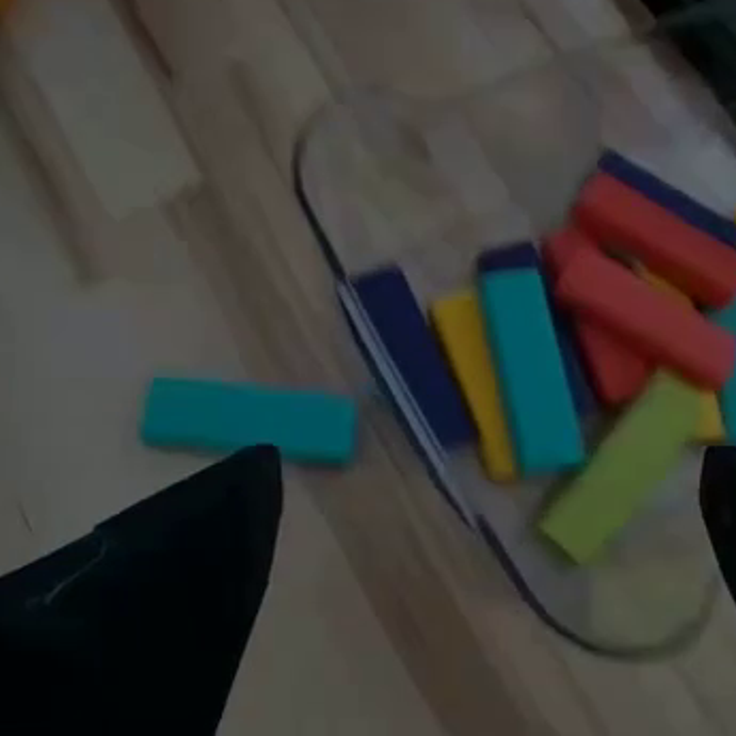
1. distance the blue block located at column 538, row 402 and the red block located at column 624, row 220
The red block located at column 624, row 220 lies at a distance from the blue block located at column 538, row 402 of about 8.9 cm.
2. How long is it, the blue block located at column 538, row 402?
The span of the blue block located at column 538, row 402 along its longest direction is 7.7 cm.
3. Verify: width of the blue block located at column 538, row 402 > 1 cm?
Yes
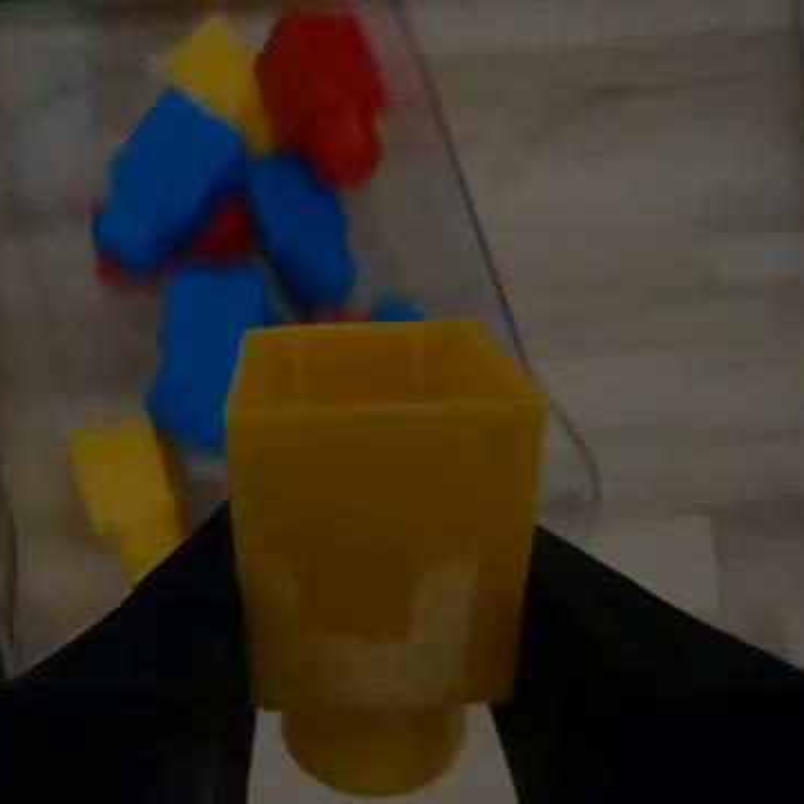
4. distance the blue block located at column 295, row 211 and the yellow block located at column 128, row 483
The yellow block located at column 128, row 483 lies at a distance from the blue block located at column 295, row 211 of about 12.1 cm.
